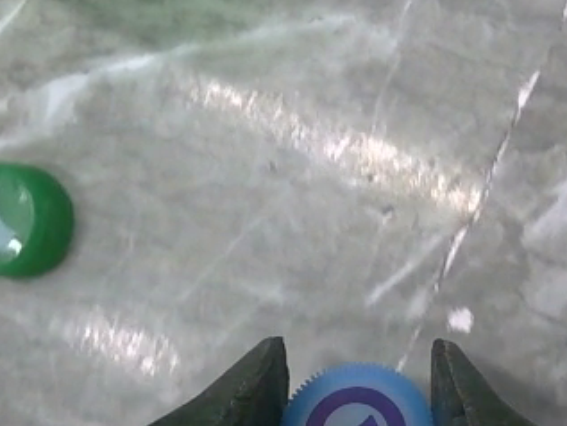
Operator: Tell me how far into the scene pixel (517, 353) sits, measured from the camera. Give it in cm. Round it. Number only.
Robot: 16
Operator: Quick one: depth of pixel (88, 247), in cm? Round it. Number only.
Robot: 19
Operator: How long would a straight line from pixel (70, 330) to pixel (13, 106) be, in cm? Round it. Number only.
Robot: 6
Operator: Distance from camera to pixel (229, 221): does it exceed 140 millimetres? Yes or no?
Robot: yes
